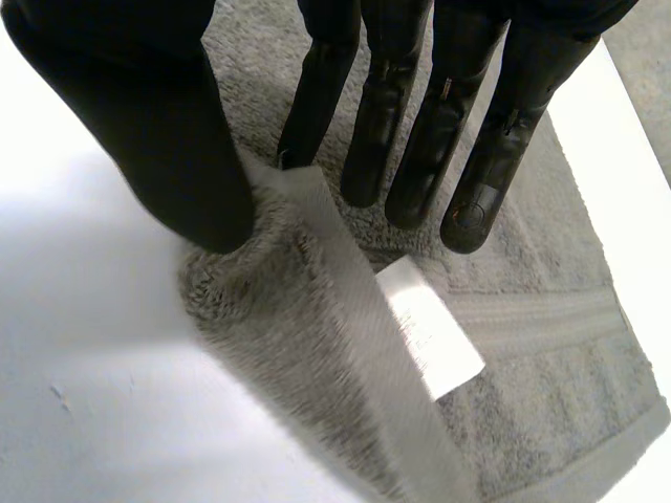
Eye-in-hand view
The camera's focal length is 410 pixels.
Estimate the distance from the camera to the surface at x=618, y=204.
Options: 43.6 centimeters | 24.8 centimeters | 76.4 centimeters | 14.2 centimeters
43.6 centimeters
From the camera's viewpoint, is the surface at x=624, y=146 closer in than the surface at x=656, y=250?
Options: Yes | No
No
I'd like the distance from the camera to the surface at x=587, y=108.
Options: 26.0 centimeters | 50.3 centimeters | 6.9 centimeters | 13.4 centimeters
50.3 centimeters
Going by depth from the camera, is the surface at x=640, y=285 the nearer one relative to the surface at x=623, y=181?
Options: Yes | No
Yes
How far away does the surface at x=600, y=71 sit from the point where this was shot?
Options: 38.6 centimeters | 61.0 centimeters
61.0 centimeters
Straight-line distance, the surface at x=656, y=250 to the surface at x=600, y=71?
Options: 55.5 centimeters | 100.2 centimeters | 17.0 centimeters | 30.7 centimeters
30.7 centimeters
